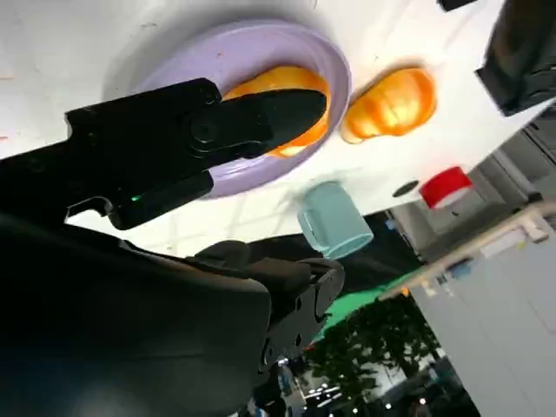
Guess how far the spot at pixel column 493, row 379 is from the lens.
Answer:
Approx. 217.8 centimeters
what is distance of the spot at pixel column 173, row 249 to the camera
Answer:
Approx. 47.2 centimeters
Please report the distance between the lens and the spot at pixel column 29, row 137.
Answer:
Approx. 22.8 centimeters
